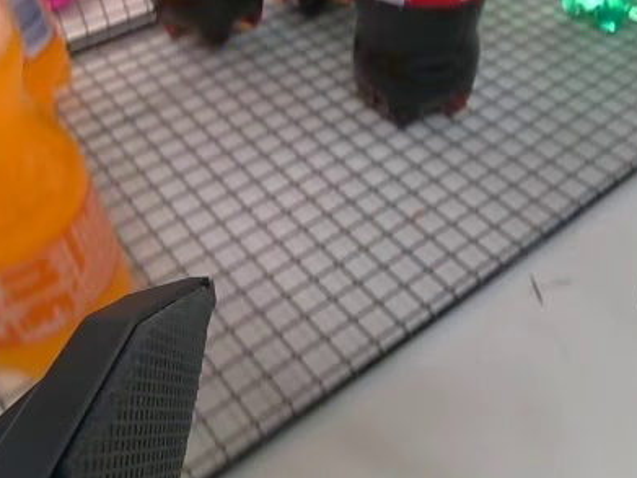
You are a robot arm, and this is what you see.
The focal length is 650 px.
Q1. Let me know the depth of point (597, 108). Measure in cm. Digits only.
A1. 31

Q2. Which one's nearer, point (559, 69) or point (396, 320)?
A2. point (396, 320)

Q3. Need depth of point (105, 23) from the camera. Measure in cm. Digits only.
A3. 38

Q4. Point (20, 237) vs point (613, 28): is the first one farther from the camera?
A4. no

Q5. From this vantage point, how far off is point (334, 22) (cm)? Digits only.
A5. 38

